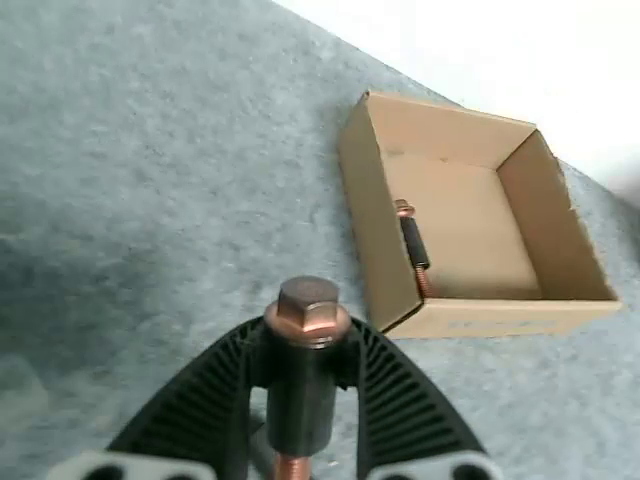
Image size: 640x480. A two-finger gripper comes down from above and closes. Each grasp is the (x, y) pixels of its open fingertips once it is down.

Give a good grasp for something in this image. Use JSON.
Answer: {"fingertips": [[501, 284], [536, 366]]}

